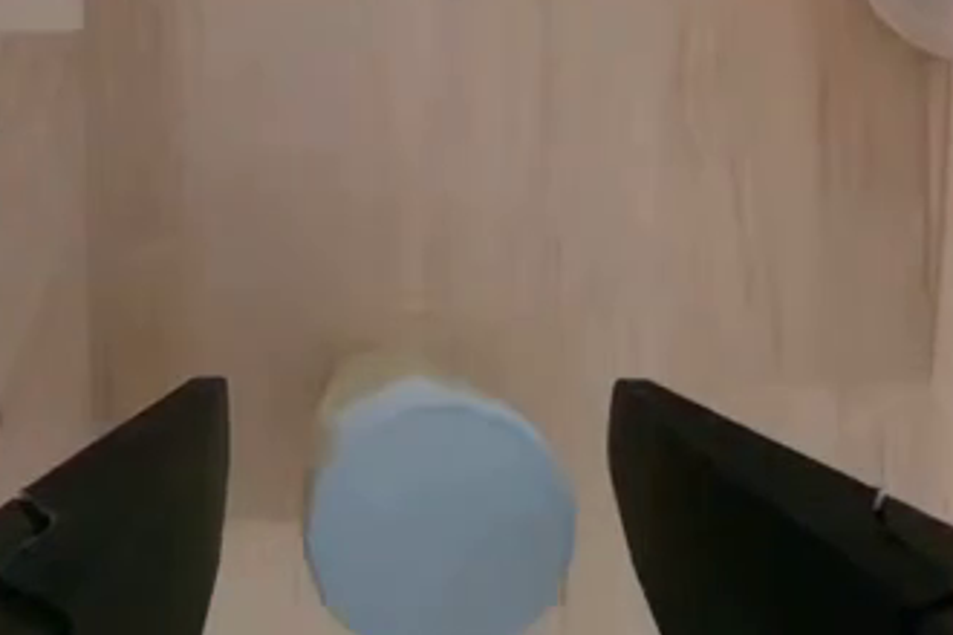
Measured at the fingertips, my distance to the lone bottle is 0.022 meters.
